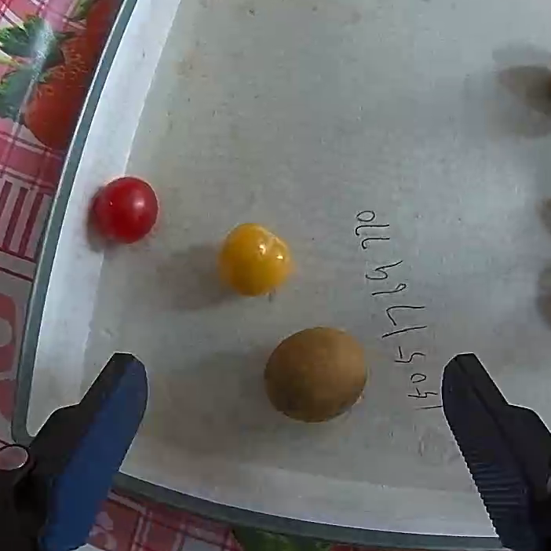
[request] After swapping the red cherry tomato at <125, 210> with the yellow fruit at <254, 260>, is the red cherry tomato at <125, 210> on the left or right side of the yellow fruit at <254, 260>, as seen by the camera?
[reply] right
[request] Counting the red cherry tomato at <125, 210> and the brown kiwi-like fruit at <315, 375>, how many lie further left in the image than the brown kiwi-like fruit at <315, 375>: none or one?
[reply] one
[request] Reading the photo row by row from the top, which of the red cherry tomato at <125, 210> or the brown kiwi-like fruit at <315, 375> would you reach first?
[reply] the red cherry tomato
